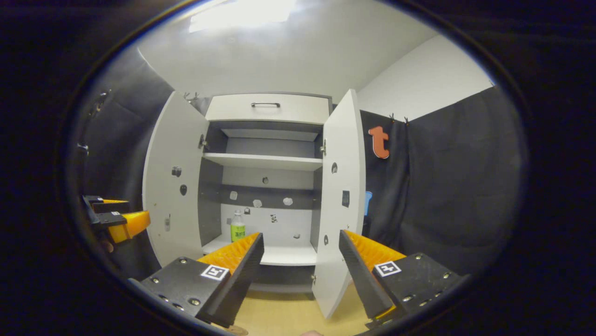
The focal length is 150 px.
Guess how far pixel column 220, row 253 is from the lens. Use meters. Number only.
0.094
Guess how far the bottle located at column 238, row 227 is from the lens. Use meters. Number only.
0.550
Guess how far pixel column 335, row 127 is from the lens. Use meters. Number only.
0.427
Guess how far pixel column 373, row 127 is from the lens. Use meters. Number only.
1.050
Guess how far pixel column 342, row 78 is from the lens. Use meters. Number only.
1.861
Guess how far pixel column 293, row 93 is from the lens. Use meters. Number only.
0.579
